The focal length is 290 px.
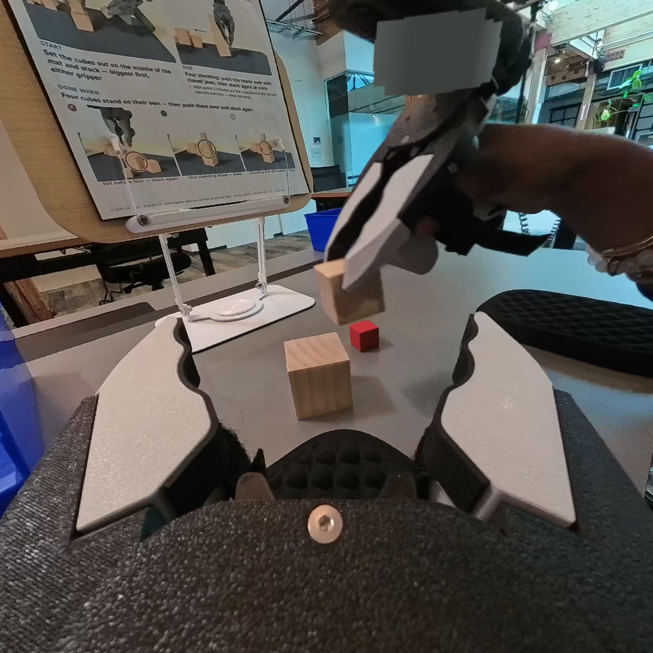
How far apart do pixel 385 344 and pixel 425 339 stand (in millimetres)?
48

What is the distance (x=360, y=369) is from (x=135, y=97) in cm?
38.9

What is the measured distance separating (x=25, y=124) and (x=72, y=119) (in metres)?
0.038

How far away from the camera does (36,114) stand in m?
0.273

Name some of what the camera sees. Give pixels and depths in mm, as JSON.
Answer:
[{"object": "larger pale wooden cube", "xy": [319, 373], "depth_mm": 230}, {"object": "small red cube", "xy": [364, 335], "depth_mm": 324}, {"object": "white-based document stand", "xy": [239, 310], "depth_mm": 452}]

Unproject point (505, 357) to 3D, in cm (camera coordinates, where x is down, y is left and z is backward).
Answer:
(1.0, -5.7, -9.2)

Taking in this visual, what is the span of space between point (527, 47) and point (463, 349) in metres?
0.205

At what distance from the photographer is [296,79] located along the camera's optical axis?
4.762 m

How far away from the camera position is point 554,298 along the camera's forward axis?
358 mm

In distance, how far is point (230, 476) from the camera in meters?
0.198

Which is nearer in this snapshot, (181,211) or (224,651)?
(224,651)

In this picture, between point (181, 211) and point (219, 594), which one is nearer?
point (219, 594)

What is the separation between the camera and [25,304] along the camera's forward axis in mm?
2018

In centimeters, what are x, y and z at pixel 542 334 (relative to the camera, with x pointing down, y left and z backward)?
(0.8, -22.1, -29.5)

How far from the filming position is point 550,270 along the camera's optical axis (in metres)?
0.499

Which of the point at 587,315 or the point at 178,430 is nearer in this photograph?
the point at 178,430

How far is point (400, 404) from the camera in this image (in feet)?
0.821

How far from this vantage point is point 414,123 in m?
0.188
